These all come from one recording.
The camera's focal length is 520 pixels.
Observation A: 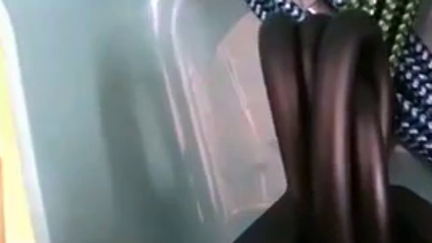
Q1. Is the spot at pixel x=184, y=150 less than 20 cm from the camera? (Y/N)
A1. Y.

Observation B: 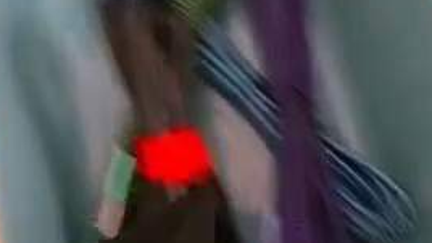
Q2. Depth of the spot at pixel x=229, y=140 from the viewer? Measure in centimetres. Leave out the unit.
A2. 21.6

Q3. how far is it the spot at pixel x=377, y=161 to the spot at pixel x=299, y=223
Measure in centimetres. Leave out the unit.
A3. 4.7

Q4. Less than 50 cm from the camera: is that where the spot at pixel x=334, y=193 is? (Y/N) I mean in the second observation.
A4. Y.

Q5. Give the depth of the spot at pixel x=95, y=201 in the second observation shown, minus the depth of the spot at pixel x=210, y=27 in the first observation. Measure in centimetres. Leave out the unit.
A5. 7.9

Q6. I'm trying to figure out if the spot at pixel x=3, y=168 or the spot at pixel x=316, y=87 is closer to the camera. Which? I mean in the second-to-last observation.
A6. spot at pixel x=316, y=87

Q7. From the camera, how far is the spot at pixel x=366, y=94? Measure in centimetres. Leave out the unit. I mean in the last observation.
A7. 21.3

